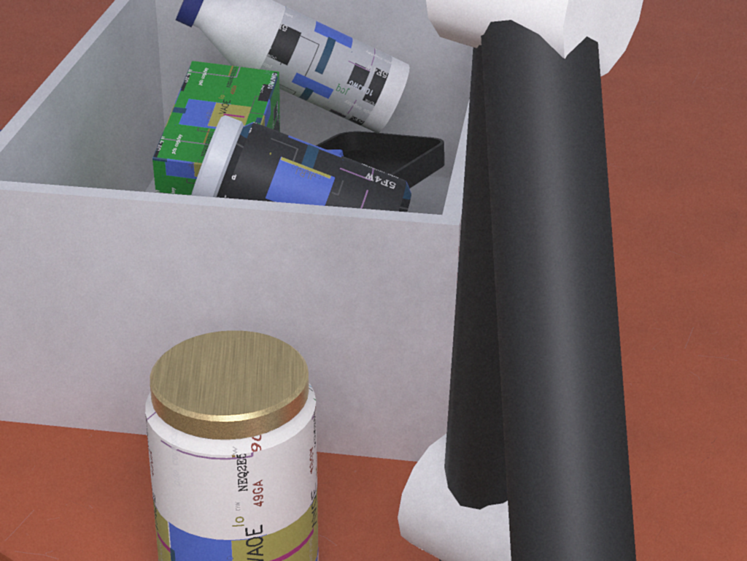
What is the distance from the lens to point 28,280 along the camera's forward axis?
88.9 cm

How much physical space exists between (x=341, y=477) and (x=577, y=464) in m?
0.39

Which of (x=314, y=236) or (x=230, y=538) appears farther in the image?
(x=314, y=236)

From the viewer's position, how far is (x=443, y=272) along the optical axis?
842 millimetres

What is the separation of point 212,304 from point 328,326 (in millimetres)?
71

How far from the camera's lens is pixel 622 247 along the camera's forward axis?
1.15 metres

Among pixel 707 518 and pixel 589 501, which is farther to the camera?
pixel 707 518

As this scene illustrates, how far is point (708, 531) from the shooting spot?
0.86 meters

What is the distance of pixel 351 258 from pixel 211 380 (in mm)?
139

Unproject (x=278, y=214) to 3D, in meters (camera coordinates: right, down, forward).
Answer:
(-0.055, -0.038, 0.839)

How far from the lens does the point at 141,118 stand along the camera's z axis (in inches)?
47.01

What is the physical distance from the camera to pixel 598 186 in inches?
21.64

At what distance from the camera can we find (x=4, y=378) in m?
0.93

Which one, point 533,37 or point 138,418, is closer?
point 533,37

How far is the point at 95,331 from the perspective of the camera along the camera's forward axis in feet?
2.96

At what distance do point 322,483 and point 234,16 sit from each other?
0.38 metres

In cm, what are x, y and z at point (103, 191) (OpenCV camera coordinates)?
(-15.9, -5.2, 85.7)
